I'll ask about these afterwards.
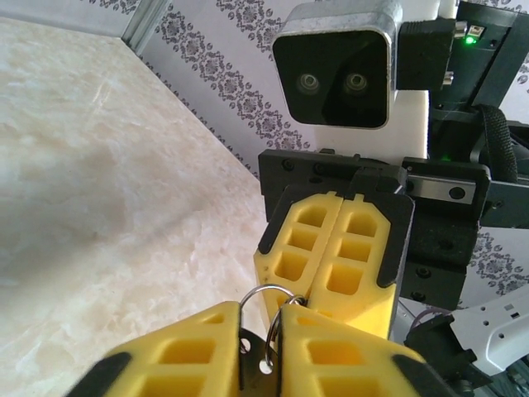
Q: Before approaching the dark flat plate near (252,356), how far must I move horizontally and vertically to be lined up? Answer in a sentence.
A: Pointing the fingers straight at the dark flat plate near (252,356) calls for a shift of 0.1 inches left and 0.4 inches down.
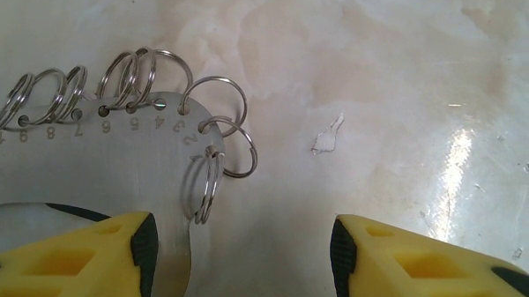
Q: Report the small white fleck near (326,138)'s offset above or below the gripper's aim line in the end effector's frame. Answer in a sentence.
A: In the wrist camera image, the vertical offset of the small white fleck near (326,138) from the gripper's pointing line is 0.3 inches up.
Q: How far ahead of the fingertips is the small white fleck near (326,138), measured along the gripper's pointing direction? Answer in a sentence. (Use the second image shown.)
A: The along-axis distance from the fingertips to the small white fleck near (326,138) works out to 1.4 inches.
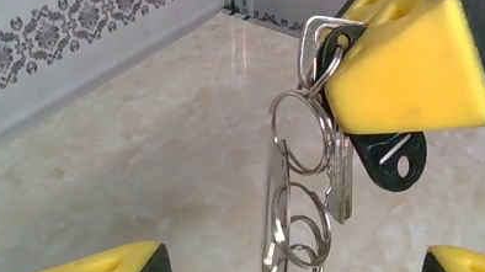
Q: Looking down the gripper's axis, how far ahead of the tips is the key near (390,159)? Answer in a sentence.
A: Along where the gripper points, the separation between its tips and the key near (390,159) is 1.6 inches.
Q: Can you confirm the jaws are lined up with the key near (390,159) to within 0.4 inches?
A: No.
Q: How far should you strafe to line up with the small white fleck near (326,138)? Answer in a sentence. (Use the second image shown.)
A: Lining my fingers up with the small white fleck near (326,138) takes a sideways move of 1.2 inches right.
